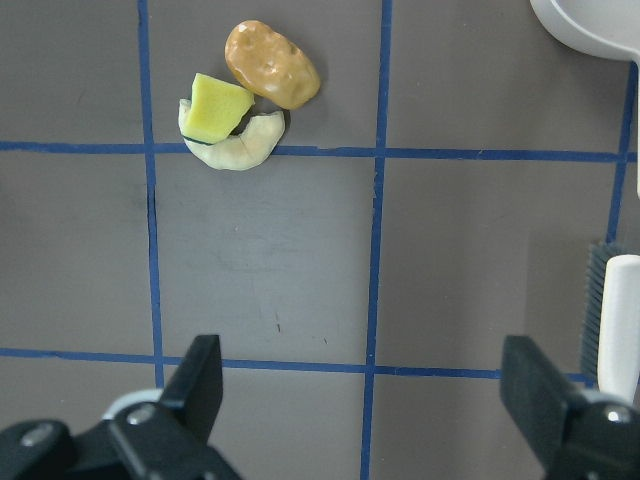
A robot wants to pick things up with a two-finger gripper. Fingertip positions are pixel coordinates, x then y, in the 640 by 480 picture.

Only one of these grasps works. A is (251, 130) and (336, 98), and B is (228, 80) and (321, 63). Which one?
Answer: B

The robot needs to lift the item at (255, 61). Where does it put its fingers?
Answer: [[252, 107], [295, 33]]

